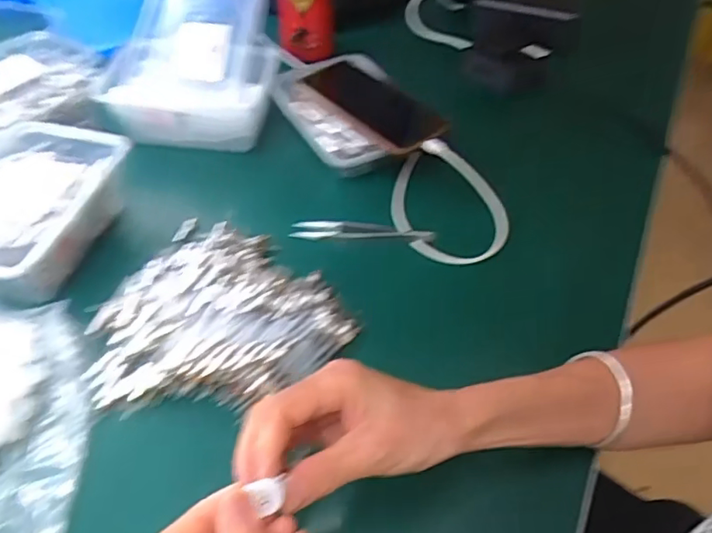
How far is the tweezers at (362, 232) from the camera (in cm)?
51.3
